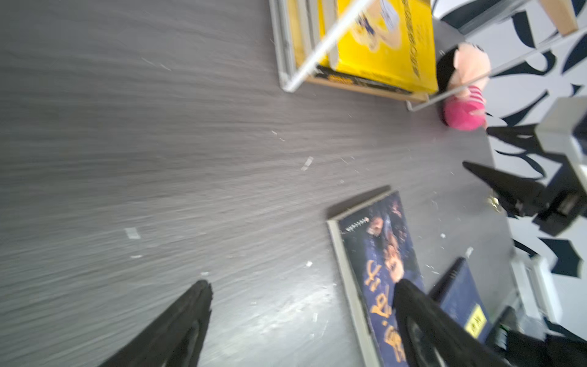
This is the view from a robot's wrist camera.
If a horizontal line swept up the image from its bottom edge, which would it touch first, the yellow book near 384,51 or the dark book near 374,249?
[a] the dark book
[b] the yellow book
[a] the dark book
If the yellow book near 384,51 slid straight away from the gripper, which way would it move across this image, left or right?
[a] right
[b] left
[a] right
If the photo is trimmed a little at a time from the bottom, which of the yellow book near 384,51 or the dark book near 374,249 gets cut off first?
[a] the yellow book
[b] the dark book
[b] the dark book
